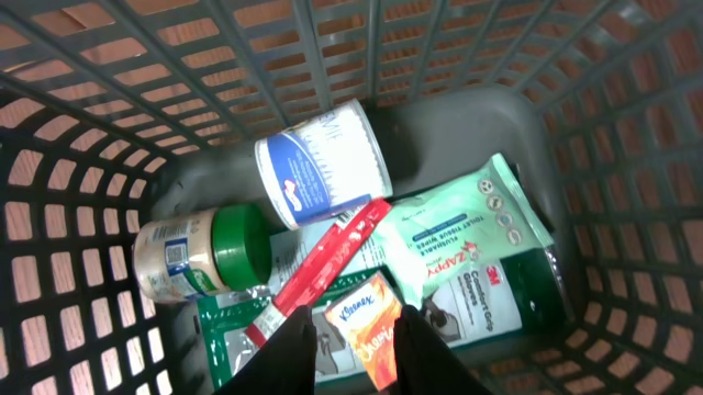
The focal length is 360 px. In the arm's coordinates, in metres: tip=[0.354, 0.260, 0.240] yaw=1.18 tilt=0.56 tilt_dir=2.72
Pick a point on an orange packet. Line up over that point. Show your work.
Orange packet: pixel (363, 314)
Going straight down, the gripper lands at: (347, 263)
Gap right in the picture ≈ 0.012 m
Gap up in the picture ≈ -0.036 m
Picture right, in the arm's axes = (cos(yaw), sin(yaw)) = (cos(1.18), sin(1.18)) = (0.381, 0.925)
Picture up, in the arm's axes = (-sin(yaw), cos(yaw)) = (-0.925, 0.381)
Move = gap right * picture right + gap up * picture up = 0.012 * (0.381, 0.925) + (-0.036) * (-0.925, 0.381) = (0.038, -0.003) m
Goal = tip + move = (0.354, 0.260) + (0.038, -0.003) = (0.392, 0.257) m
Length of the move = sqrt(0.038^2 + (-0.003)^2) = 0.038 m
Lined up before moving (within 0.02 m)? 0.038 >= 0.02, so no
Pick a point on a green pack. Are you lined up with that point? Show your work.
Green pack: pixel (467, 223)
Going straight down, the gripper lands at: (347, 263)
Gap right in the picture ≈ 0.097 m
Gap up in the picture ≈ 0.033 m
Picture right, in the arm's axes = (cos(yaw), sin(yaw)) = (cos(1.18), sin(1.18)) = (0.381, 0.925)
Picture up, in the arm's axes = (-sin(yaw), cos(yaw)) = (-0.925, 0.381)
Move = gap right * picture right + gap up * picture up = 0.097 * (0.381, 0.925) + 0.033 * (-0.925, 0.381) = (0.006, 0.102) m
Goal = tip + move = (0.354, 0.260) + (0.006, 0.102) = (0.360, 0.362) m
Length of the move = sqrt(0.006^2 + 0.102^2) = 0.102 m
Lined up (within 0.02 m)? 0.102 >= 0.02, so no
